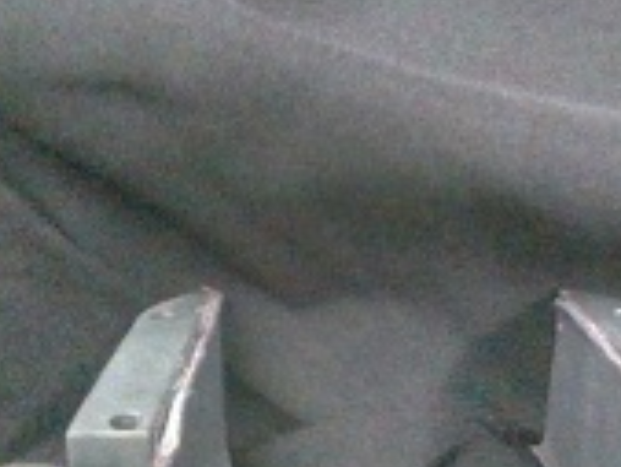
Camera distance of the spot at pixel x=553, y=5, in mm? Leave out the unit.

120

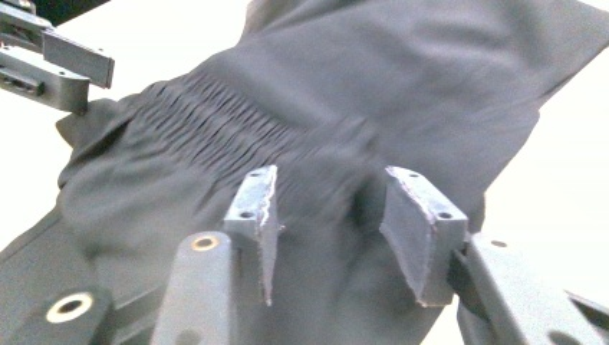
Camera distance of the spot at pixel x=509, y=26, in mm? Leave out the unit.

214

